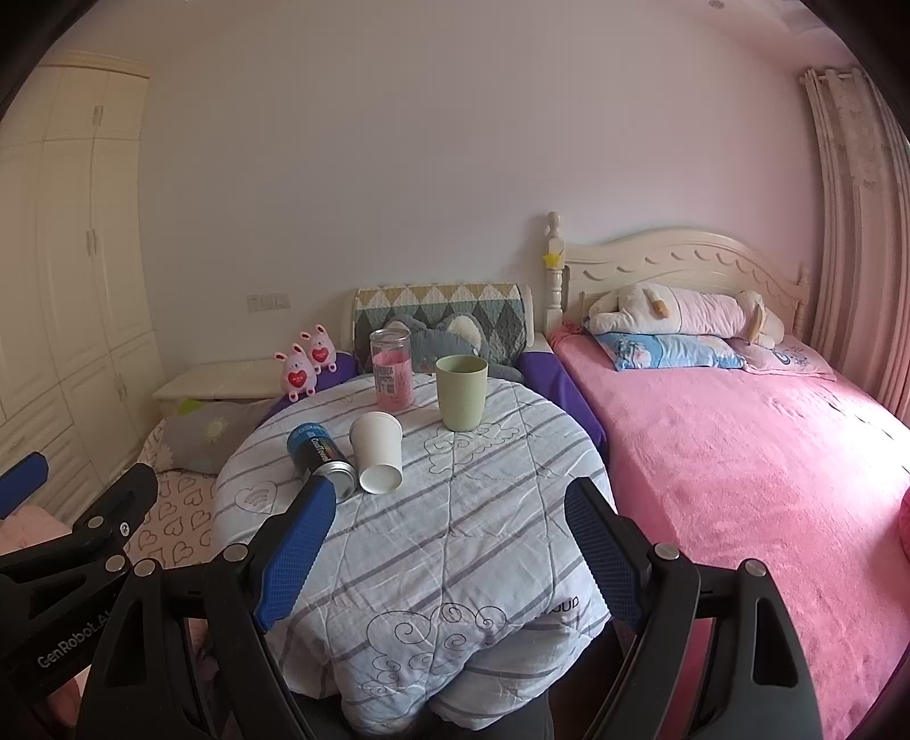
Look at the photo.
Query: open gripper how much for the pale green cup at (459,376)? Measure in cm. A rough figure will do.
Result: about 7 centimeters
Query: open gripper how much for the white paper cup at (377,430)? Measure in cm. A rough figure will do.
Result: about 6 centimeters
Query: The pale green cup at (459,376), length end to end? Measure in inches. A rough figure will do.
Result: about 5 inches
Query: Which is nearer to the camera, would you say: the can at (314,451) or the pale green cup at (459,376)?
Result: the can
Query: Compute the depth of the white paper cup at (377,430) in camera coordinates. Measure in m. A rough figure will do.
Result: about 0.45 meters
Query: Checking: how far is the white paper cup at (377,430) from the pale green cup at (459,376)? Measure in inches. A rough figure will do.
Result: about 6 inches
